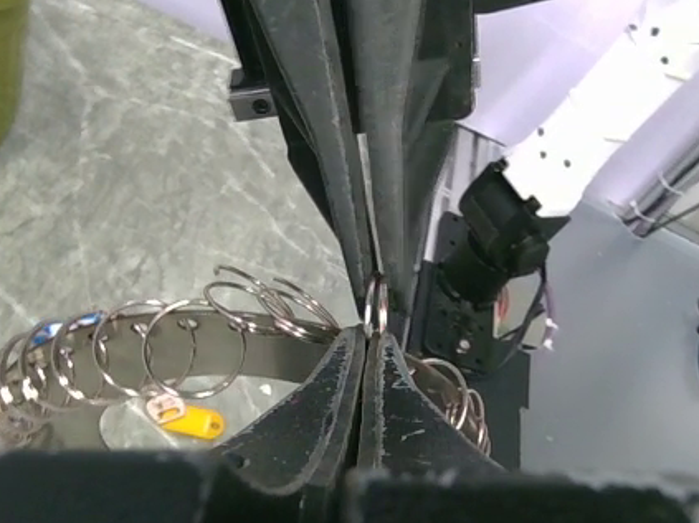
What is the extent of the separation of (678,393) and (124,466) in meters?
0.75

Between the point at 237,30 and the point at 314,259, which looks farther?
the point at 314,259

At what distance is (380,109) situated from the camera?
0.484 ft

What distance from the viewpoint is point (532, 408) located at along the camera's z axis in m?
0.58

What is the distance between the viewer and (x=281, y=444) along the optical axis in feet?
0.27

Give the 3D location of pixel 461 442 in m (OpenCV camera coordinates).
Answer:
(0.015, 0.024, 0.084)

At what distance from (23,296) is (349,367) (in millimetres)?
432

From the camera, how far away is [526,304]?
2.197 ft

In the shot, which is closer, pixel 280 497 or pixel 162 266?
pixel 280 497

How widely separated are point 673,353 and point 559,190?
0.33m

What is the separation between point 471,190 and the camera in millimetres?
561

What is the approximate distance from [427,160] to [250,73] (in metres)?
0.06

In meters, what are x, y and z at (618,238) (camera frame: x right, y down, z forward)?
(0.355, -0.031, 0.830)

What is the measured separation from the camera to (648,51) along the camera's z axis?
440 mm

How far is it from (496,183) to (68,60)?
440mm

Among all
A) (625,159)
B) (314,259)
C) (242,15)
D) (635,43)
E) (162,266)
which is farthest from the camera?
(625,159)

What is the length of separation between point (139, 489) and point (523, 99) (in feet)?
2.77

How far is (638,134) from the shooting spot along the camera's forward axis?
0.81m

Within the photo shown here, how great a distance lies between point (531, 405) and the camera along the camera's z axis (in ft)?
1.92

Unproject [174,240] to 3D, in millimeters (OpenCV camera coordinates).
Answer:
(-149, -18, 564)

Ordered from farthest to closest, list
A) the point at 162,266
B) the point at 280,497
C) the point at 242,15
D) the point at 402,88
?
the point at 162,266 → the point at 242,15 → the point at 402,88 → the point at 280,497

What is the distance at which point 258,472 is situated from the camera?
7.2 cm

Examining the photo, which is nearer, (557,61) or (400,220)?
(400,220)
